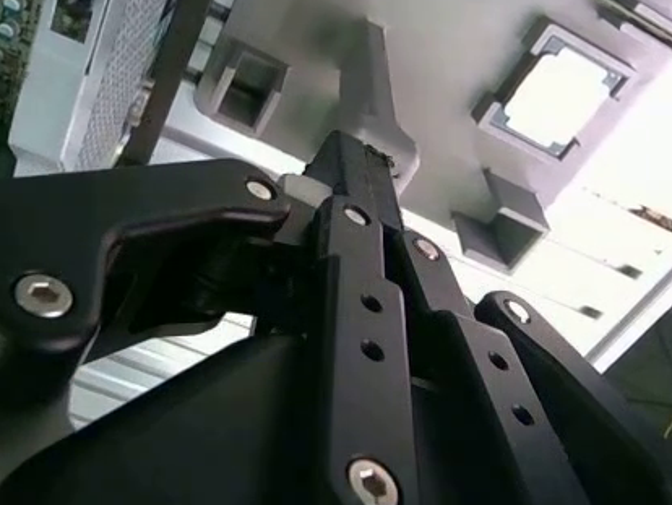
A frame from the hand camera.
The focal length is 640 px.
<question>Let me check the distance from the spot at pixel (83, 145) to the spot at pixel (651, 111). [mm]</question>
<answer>about 306 millimeters</answer>
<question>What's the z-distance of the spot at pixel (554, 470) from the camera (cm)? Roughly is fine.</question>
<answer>about 8 centimeters</answer>
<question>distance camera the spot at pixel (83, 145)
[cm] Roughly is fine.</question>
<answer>about 22 centimeters</answer>
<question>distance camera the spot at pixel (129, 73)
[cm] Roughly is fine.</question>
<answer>about 26 centimeters</answer>
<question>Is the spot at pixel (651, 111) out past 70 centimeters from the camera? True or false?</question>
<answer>false</answer>
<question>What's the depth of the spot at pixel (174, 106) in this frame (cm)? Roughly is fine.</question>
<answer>about 36 centimeters</answer>
